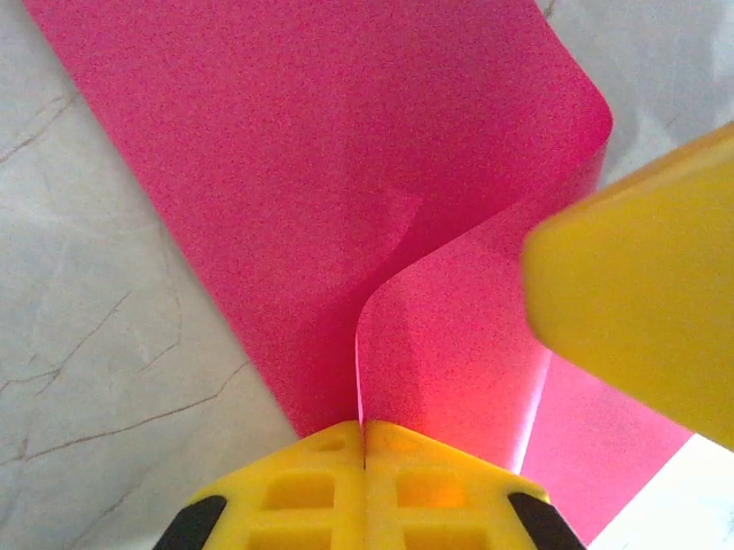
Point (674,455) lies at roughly 14 centimetres from the camera.
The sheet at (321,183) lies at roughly 9 centimetres from the camera.
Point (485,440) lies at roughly 11 centimetres from the camera.
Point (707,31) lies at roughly 13 centimetres from the camera.
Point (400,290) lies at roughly 9 centimetres from the camera.
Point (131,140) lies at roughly 7 centimetres from the camera.
